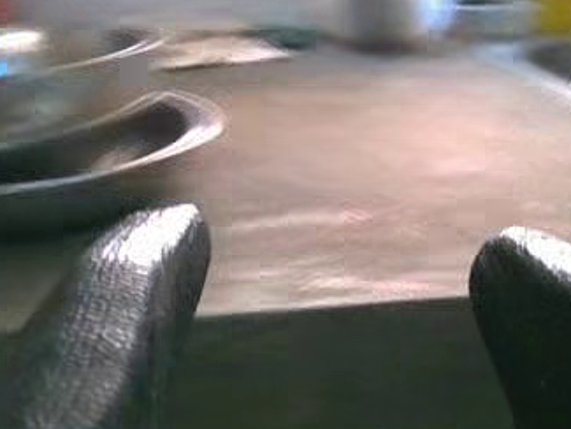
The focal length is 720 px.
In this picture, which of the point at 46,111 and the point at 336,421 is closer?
the point at 336,421

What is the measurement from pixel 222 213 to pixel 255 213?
0.014 metres

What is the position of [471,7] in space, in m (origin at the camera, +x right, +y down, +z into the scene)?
(0.184, -0.203, 0.685)

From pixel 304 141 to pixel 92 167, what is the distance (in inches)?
5.10

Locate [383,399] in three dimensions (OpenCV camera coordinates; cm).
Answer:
(3.3, 6.2, 24.2)

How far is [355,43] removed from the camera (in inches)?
26.50

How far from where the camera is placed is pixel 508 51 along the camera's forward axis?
24.86 inches

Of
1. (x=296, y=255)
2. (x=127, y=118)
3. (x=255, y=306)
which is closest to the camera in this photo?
(x=255, y=306)

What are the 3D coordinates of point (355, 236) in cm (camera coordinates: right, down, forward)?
(2.7, 0.8, 27.5)

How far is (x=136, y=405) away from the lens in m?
0.065

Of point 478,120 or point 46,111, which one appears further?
point 478,120

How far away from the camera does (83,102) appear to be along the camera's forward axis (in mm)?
293

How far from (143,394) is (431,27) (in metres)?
0.645

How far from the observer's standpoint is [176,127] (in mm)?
333

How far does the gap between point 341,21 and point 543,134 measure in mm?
318

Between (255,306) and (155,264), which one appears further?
(255,306)

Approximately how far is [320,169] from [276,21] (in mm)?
457

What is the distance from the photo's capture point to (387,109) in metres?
0.458

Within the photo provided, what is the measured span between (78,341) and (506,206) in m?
0.257

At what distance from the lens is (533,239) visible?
9.5 centimetres

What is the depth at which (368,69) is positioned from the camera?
58.2 cm

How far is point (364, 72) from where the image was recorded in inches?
22.33

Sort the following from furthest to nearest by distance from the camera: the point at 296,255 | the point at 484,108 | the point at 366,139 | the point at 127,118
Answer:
the point at 484,108 → the point at 366,139 → the point at 127,118 → the point at 296,255
